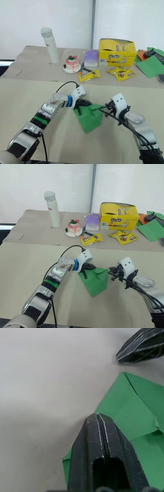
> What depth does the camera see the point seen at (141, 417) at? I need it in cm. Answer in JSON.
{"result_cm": 9.6}
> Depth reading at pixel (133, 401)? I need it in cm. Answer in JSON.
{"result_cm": 10.4}
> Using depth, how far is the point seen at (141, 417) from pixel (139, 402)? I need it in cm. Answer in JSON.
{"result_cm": 1.3}
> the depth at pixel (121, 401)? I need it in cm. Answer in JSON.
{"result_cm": 10.7}
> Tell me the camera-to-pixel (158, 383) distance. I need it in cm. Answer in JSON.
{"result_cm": 13.8}
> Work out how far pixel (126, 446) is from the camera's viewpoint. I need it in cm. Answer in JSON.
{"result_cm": 6.4}
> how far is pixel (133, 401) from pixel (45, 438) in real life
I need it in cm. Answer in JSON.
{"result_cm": 7.1}
